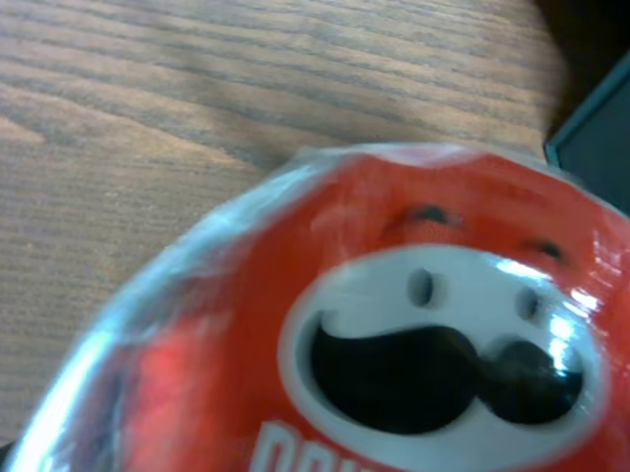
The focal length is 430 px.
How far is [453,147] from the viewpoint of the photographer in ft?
0.557

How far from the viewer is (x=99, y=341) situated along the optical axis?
134mm

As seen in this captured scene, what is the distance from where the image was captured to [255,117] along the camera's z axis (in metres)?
0.170

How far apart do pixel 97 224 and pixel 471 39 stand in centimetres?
17.7

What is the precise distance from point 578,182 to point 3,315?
20.1 cm

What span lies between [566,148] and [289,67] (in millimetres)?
117

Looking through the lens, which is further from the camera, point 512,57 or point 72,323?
point 512,57

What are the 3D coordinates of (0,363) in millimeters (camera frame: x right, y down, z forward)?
(-93, 38, 132)

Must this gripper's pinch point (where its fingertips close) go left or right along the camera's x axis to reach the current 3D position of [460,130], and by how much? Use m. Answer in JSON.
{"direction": "right", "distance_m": 0.055}

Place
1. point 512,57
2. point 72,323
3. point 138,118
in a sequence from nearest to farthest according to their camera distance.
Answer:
1. point 72,323
2. point 138,118
3. point 512,57

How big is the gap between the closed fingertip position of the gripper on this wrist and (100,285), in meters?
0.090

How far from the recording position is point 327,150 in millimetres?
166

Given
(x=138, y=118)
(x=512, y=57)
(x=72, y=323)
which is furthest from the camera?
(x=512, y=57)

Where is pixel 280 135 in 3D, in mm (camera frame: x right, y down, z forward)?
(-13, -39, 168)

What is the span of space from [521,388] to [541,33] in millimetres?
166

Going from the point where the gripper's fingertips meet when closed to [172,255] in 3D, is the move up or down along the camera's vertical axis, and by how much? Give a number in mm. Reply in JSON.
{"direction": "up", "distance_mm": 27}

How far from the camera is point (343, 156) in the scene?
0.164m

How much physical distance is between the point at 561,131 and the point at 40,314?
0.198 metres

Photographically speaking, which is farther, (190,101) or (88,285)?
(190,101)

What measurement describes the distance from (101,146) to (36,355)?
2.97 inches

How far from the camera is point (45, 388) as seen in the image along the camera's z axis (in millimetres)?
130

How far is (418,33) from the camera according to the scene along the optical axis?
19.3 centimetres

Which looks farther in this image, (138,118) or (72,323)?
(138,118)

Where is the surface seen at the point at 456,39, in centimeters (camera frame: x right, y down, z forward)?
(6.5, -9.1, 19.3)

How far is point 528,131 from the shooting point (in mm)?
175

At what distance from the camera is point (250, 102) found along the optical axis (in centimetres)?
17.3

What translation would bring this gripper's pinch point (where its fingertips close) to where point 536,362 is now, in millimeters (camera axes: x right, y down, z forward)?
(70, 10, 45)
